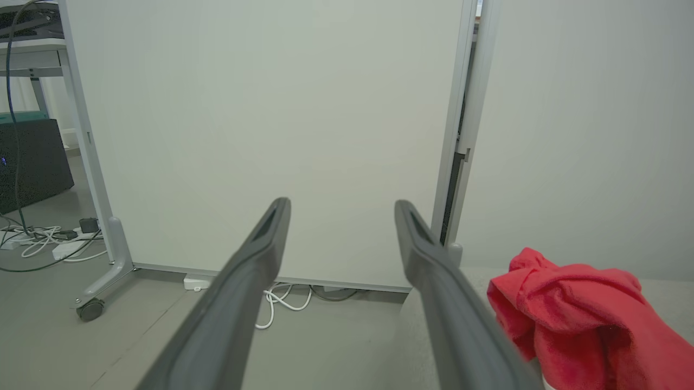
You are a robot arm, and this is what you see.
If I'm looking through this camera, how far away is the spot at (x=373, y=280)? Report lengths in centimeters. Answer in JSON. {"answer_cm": 80.0}
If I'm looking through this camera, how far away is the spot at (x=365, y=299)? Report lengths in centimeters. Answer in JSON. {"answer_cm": 85.2}
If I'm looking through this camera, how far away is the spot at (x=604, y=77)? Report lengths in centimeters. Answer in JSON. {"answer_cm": 54.8}
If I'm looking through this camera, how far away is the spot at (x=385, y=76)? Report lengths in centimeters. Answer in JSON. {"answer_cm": 60.6}
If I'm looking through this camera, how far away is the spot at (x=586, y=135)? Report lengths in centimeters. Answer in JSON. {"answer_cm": 59.4}
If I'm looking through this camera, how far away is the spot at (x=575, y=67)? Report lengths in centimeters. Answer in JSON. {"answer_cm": 55.0}
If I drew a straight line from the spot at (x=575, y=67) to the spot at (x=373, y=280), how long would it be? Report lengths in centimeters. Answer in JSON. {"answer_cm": 72.5}
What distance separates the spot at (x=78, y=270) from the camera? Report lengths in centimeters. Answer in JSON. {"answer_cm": 93.9}
